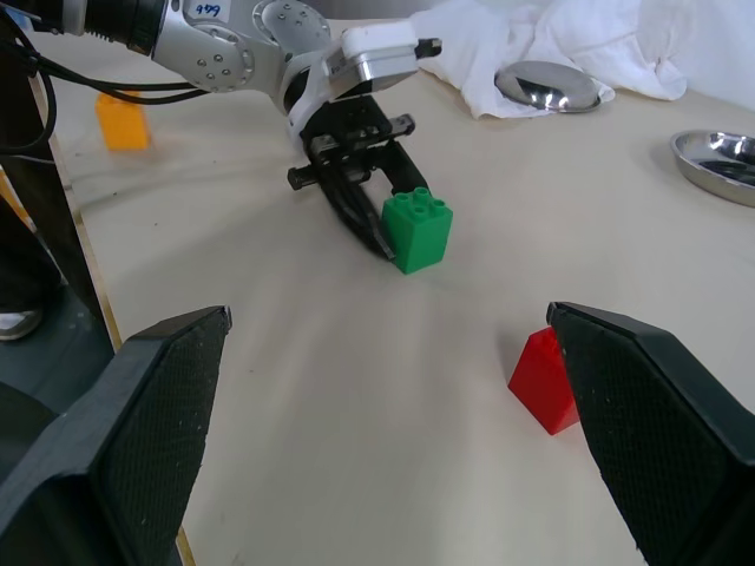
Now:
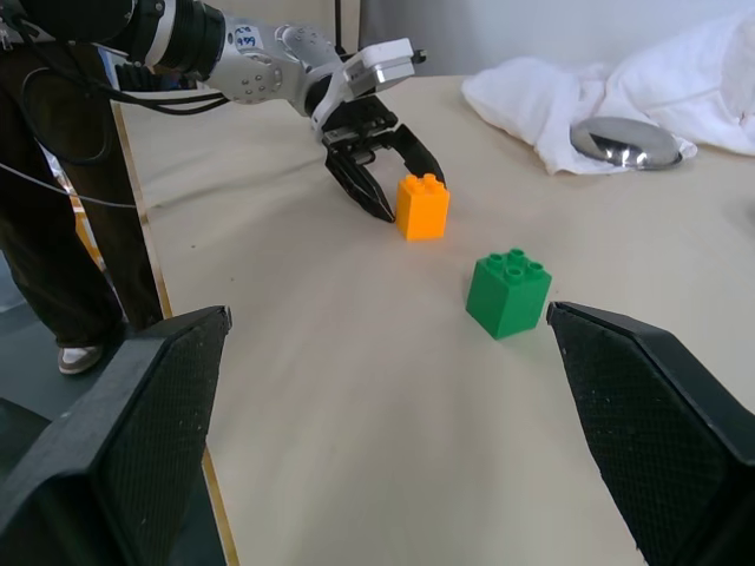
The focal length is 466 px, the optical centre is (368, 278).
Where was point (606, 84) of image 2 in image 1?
[535, 27]
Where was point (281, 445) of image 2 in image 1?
hidden
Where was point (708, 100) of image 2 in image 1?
[625, 45]
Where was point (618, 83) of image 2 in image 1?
[546, 26]
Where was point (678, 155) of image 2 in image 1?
[597, 98]
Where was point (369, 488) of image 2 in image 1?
[288, 404]
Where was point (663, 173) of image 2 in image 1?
[581, 116]
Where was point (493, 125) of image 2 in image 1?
[425, 70]
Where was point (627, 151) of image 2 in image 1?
[550, 95]
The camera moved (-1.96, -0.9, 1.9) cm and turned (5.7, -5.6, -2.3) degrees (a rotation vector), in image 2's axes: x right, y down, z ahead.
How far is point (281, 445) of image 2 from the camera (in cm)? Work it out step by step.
Same point in image 1: hidden, so can't triangulate
Depth ≈ 20.7 cm
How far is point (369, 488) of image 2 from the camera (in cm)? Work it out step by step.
Same point in image 1: (288, 404)
Lens distortion: small
With the camera's turn undone = (288, 404) rotated by (-5.7, 5.6, 2.3) degrees = (326, 451)
Parallax in x = 326 − 369 = -43 px
Pixels from centre = 326 − 368 = -42 px
Depth = (focal length × move right − pixels from centre × move ahead) / parallax = (466 × (-1.96) − (-42) × 1.9) / (-43) = (-913.36 − (-79.8)) / (-43) = -833.56 / (-43) = 19.4 cm
